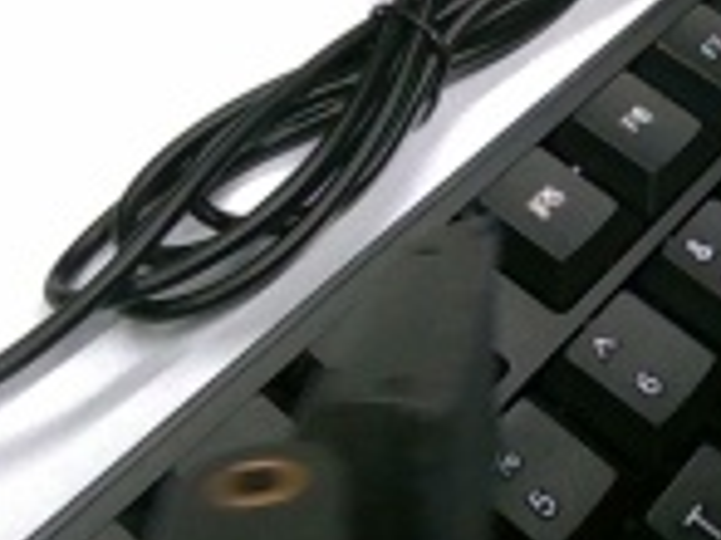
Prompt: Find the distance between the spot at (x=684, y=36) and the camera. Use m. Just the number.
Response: 0.15

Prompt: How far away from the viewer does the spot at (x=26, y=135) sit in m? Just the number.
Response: 0.18

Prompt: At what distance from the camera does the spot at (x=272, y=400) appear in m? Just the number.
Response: 0.12

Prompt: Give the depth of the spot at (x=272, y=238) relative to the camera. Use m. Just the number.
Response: 0.16

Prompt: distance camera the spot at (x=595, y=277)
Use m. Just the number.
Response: 0.13

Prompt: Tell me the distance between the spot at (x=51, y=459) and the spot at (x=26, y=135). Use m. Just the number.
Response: 0.06

